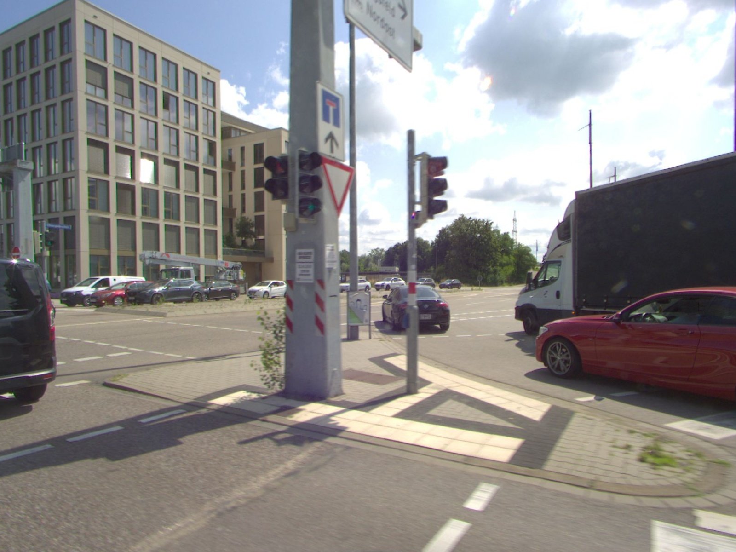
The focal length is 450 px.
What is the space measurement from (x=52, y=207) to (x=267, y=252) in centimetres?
2881

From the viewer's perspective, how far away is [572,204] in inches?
454

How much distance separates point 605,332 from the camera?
6.39 meters

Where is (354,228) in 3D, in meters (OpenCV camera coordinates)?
(-0.35, -1.23, 12.18)

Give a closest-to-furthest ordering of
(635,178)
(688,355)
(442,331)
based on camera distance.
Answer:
1. (688,355)
2. (635,178)
3. (442,331)

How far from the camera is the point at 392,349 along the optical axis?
33.7ft

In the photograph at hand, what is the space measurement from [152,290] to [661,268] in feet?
76.4

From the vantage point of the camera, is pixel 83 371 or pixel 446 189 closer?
pixel 446 189

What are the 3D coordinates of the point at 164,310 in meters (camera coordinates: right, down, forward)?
(-8.44, 1.40, 18.84)

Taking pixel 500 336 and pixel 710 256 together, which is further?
pixel 500 336

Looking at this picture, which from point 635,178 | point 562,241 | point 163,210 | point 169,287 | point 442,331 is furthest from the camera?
point 163,210

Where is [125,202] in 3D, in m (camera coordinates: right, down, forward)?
(-24.59, -7.15, 46.29)

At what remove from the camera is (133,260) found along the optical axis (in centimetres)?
4743

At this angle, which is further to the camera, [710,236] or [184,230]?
[184,230]

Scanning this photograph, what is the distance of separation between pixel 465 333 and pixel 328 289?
28.6ft

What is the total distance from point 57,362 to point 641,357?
24.0 feet

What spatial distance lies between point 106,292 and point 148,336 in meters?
15.6

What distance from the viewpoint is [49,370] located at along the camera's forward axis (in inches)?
211

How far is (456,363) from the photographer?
8.48m

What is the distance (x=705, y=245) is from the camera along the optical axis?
8.39 m

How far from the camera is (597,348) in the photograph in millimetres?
6484

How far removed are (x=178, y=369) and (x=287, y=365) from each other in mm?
1874

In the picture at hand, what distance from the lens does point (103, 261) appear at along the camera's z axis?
146 feet
